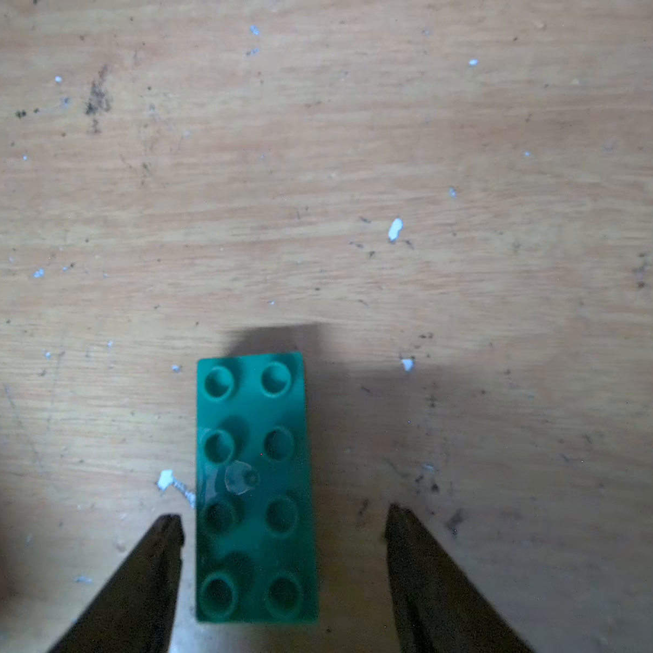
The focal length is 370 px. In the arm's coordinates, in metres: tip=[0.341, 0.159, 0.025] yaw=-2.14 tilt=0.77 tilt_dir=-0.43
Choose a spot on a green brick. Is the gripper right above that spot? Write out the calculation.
Green brick: pixel (255, 486)
Going straight down, the gripper lands at: (276, 532)
Offset right in the image ≈ -0.004 m
Offset up in the image ≈ 0.012 m
Image right, in the arm's axes = (cos(yaw), sin(yaw)) = (cos(-2.14), sin(-2.14)) = (-0.539, -0.842)
Image up, in the arm's axes = (-sin(yaw), cos(yaw)) = (0.842, -0.539)
Move = offset right * image right + offset up * image up = -0.004 * (-0.539, -0.842) + 0.012 * (0.842, -0.539) = (0.012, -0.003) m
Goal = tip + move = (0.341, 0.159) + (0.012, -0.003) = (0.353, 0.156) m
Length of the move = sqrt(0.012^2 + (-0.003)^2) = 0.012 m
Lined up (within 0.02 m)? 0.012 < 0.02, so yes
